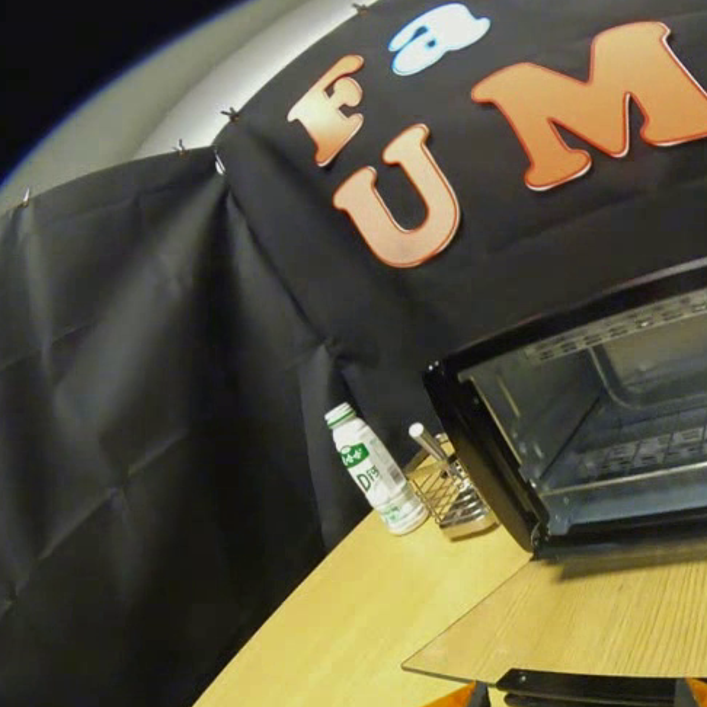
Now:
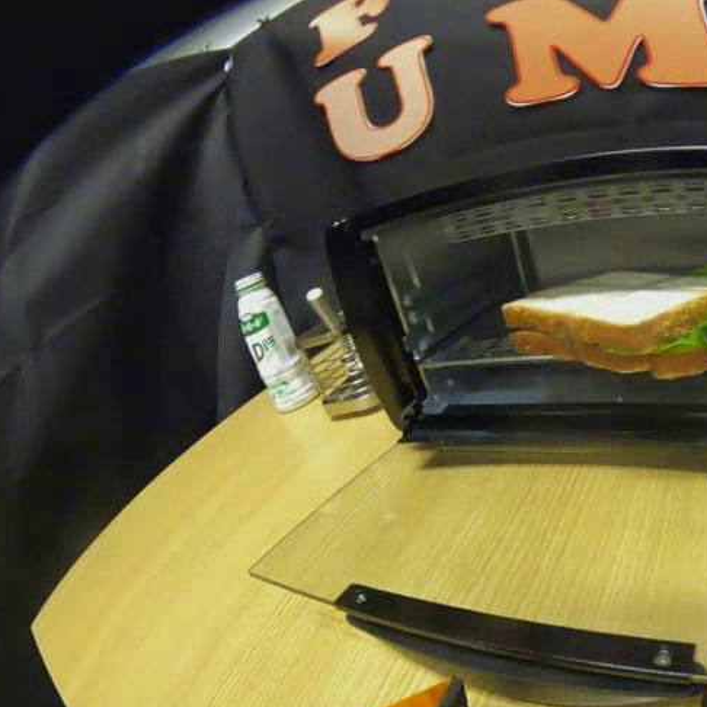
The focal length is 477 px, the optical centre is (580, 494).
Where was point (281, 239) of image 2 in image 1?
[347, 355]
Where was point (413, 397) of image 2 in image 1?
[537, 521]
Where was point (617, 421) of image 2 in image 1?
out of view
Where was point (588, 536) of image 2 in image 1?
out of view
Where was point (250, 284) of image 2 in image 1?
[341, 416]
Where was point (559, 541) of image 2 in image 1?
[706, 637]
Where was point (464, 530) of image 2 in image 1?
[616, 637]
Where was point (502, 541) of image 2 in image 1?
[654, 644]
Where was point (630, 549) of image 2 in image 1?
out of view
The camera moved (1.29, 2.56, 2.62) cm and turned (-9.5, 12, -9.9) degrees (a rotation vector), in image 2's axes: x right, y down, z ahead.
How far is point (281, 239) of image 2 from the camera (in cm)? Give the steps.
Same point in image 1: (347, 355)
Lens distortion: too large to triangulate
Depth ≈ 67.7 cm
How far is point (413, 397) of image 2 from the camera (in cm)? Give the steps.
Same point in image 1: (537, 521)
Lens distortion: too large to triangulate
Depth ≈ 29.0 cm
